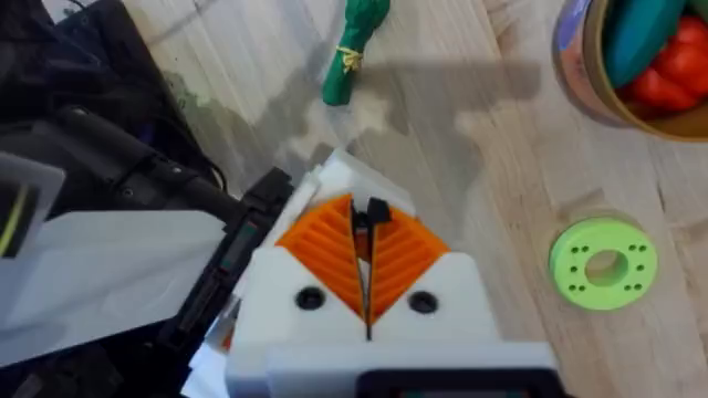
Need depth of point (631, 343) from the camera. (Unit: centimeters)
40.4 cm

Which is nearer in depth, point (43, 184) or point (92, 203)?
point (43, 184)

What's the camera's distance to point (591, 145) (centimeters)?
35.7 cm

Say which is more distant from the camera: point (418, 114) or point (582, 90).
point (418, 114)

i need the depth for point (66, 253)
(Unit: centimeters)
13.6 cm

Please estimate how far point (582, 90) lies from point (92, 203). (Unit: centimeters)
32.2 cm

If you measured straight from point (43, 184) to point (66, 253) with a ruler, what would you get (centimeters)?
3.3 cm

